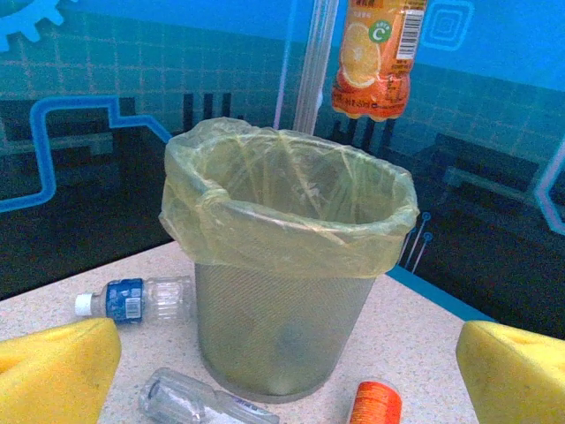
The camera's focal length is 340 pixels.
[request] Straight-line distance, the spot at pixel <470, 104> to the orange bottle seen at <374, 55>, in inches?
[reply] 17.2 inches.
[request] between the spot at pixel <335, 66> and the orange bottle seen at <374, 55> which is further from camera
[reply] The spot at pixel <335, 66>.
[request] I'm wondering how far the spot at pixel <27, 283> is from the spot at pixel <442, 199>. Answer in inches.
[reply] 29.3 inches.
[request] What distance is the spot at pixel <409, 220> from the camera at, in inches?
[reply] 12.9 inches.
[request] How far off is the spot at pixel <27, 283> from whoever took this picture, in inches?
[reply] 21.1 inches.
[request] What's the as-the-crow-flies distance from the spot at pixel <409, 220> to the spot at pixel <335, 66>, in inches?
[reply] 21.4 inches.
[request] Can you measure the spot at pixel <254, 185> to the spot at pixel <20, 35>, in inches?
[reply] 13.4 inches.
[request] Given the spot at pixel <254, 185> and the spot at pixel <470, 104>, return the one farther from the camera.
[reply] The spot at pixel <470, 104>.
